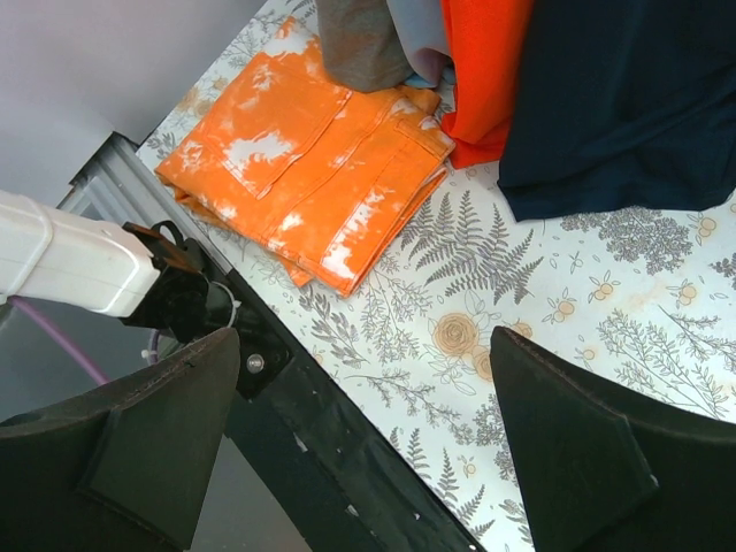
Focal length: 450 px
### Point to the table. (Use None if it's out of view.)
(x=366, y=345)

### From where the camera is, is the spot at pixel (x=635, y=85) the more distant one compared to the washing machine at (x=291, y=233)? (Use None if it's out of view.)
None

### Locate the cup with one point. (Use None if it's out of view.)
None

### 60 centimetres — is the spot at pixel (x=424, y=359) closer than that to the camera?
yep

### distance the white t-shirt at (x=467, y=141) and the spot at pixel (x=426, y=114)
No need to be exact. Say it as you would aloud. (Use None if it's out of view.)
None

